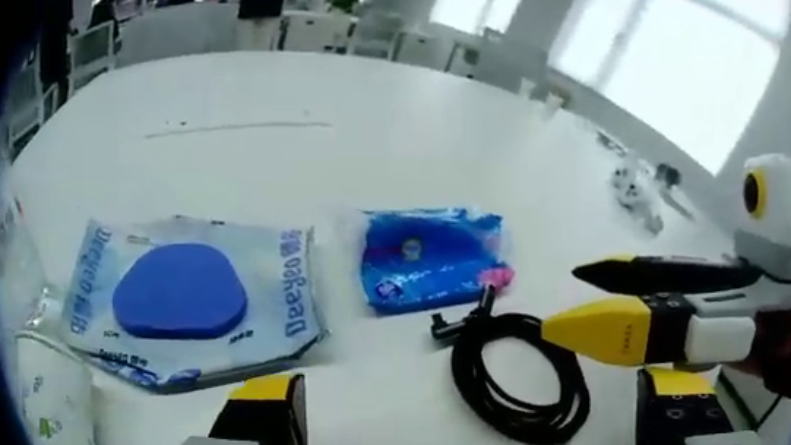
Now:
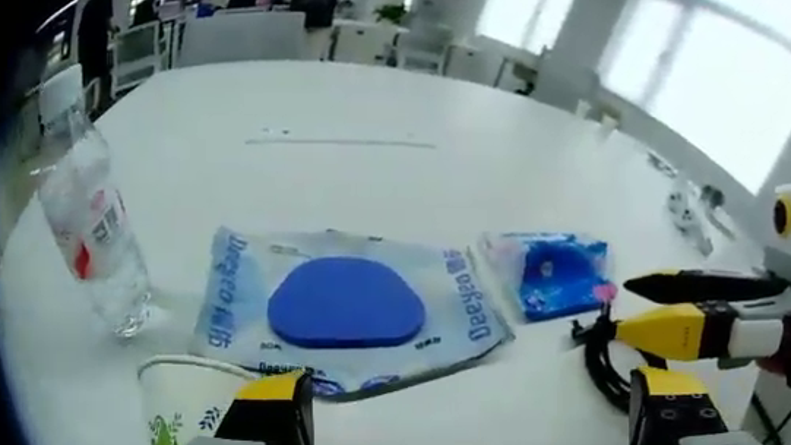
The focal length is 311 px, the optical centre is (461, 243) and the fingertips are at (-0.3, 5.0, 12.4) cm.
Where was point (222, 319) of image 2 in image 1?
[81, 308]
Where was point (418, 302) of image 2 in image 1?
[242, 290]
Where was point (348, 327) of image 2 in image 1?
[173, 316]
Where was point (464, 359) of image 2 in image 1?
[275, 358]
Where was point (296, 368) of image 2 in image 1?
[124, 355]
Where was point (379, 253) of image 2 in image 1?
[219, 238]
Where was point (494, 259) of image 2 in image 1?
[347, 240]
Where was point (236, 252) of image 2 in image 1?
[100, 244]
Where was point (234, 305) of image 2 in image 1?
[93, 294]
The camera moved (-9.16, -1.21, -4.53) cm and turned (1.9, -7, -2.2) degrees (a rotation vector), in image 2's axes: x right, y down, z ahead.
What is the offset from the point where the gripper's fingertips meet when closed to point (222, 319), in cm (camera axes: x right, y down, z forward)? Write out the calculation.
Match in image 1: (81, 308)
Lens distortion: too large to triangulate
Depth ≈ 15.0 cm
Right of the camera ≈ -15.2 cm
Down from the camera ≈ 4.9 cm
Offset = (right, down, depth) - fingertips = (-15.2, 4.9, 15.0) - (-0.3, 5.0, 12.4) = (-14.9, -0.1, 2.6) cm
Between the fingers? no
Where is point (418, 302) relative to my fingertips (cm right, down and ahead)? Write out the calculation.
Match in image 1: (242, 290)
Lens distortion: too large to triangulate
Depth ≈ 22.2 cm
Right of the camera = (x - centre x) * depth / focal length = (418 - 461) * 22.2 / 311 = -3.1 cm
Down from the camera = (y - centre y) * depth / focal length = (302 - 243) * 22.2 / 311 = 4.2 cm
Offset = (right, down, depth) - fingertips = (-3.1, 4.2, 22.2) - (-0.3, 5.0, 12.4) = (-2.8, -0.8, 9.8) cm
Between the fingers? no
